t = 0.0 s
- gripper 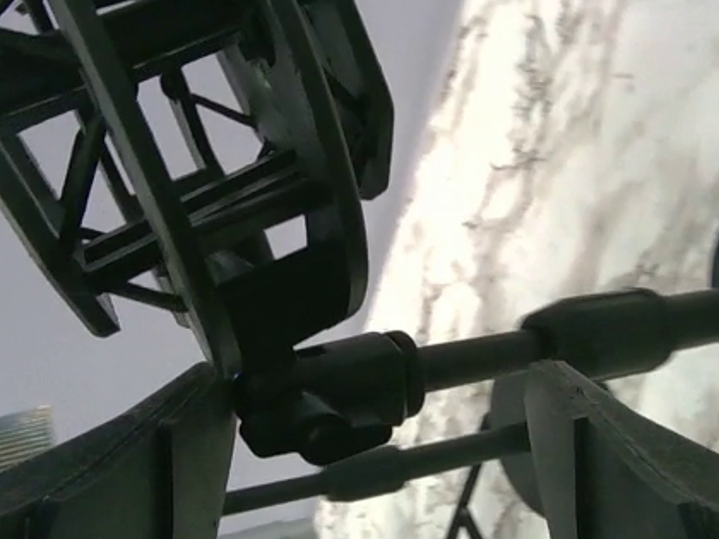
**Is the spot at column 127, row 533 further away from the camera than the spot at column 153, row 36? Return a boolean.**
false

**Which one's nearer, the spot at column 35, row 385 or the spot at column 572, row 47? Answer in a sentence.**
Of the spot at column 35, row 385 and the spot at column 572, row 47, the lower depth value goes to the spot at column 572, row 47.

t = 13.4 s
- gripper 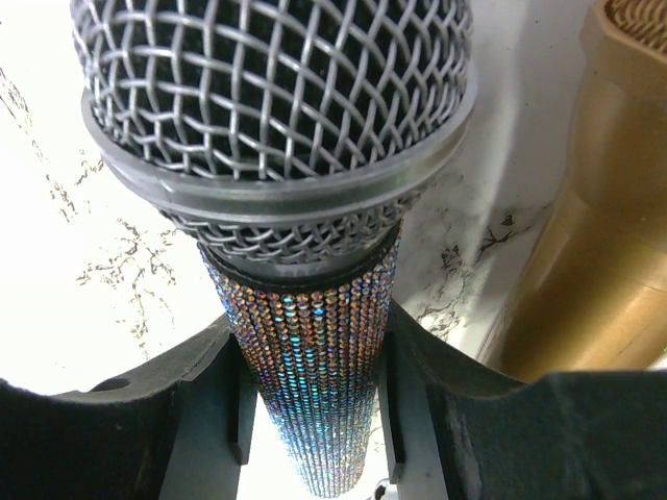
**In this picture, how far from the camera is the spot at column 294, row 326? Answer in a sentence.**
From the lens, the spot at column 294, row 326 is about 3.4 inches away.

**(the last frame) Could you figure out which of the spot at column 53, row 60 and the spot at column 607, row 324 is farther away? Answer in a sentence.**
Checking the spot at column 53, row 60 against the spot at column 607, row 324, the farther from the camera turns out to be the spot at column 53, row 60.

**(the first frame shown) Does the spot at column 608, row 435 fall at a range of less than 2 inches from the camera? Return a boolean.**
false

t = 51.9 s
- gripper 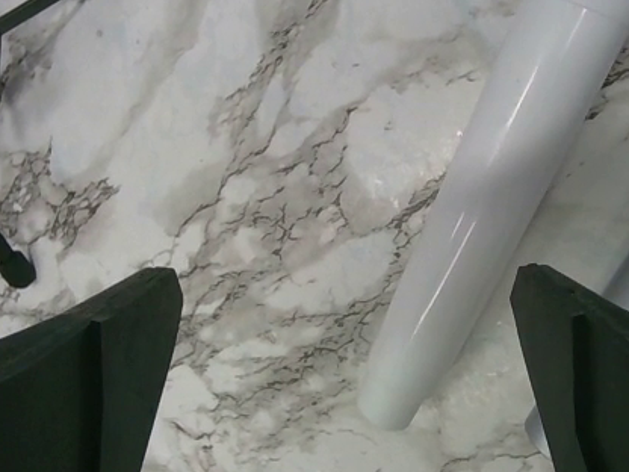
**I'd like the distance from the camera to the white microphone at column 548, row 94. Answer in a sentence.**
The white microphone at column 548, row 94 has a depth from the camera of 6.8 inches.

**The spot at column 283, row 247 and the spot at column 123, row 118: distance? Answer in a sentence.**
The distance from the spot at column 283, row 247 to the spot at column 123, row 118 is 4.5 inches.

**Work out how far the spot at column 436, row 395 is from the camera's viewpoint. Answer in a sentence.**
The spot at column 436, row 395 is at a depth of 9.9 inches.

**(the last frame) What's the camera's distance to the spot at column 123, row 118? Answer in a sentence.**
The spot at column 123, row 118 is at a depth of 12.5 inches.

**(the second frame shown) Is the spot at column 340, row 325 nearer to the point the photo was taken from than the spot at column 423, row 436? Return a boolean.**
false

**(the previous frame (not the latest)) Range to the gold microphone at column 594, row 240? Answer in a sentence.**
The photo places the gold microphone at column 594, row 240 at a depth of 2.9 inches.

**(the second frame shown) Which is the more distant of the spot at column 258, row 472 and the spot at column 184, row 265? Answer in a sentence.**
Of the spot at column 258, row 472 and the spot at column 184, row 265, the one with the larger depth is the spot at column 258, row 472.

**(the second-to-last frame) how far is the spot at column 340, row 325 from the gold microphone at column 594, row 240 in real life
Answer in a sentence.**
Going straight from the gold microphone at column 594, row 240 to the spot at column 340, row 325 covers 2.0 inches.

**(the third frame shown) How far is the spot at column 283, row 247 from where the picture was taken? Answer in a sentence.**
From the lens, the spot at column 283, row 247 is about 11.0 inches away.

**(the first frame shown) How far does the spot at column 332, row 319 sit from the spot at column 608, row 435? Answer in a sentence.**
The distance separating the spot at column 608, row 435 and the spot at column 332, row 319 is roughly 2.4 inches.

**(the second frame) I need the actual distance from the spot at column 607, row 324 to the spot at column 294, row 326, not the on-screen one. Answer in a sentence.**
The Euclidean distance from the spot at column 607, row 324 to the spot at column 294, row 326 measures 2.5 inches.

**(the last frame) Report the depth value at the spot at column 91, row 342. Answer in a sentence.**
The distance from the camera to the spot at column 91, row 342 is 4.2 inches.

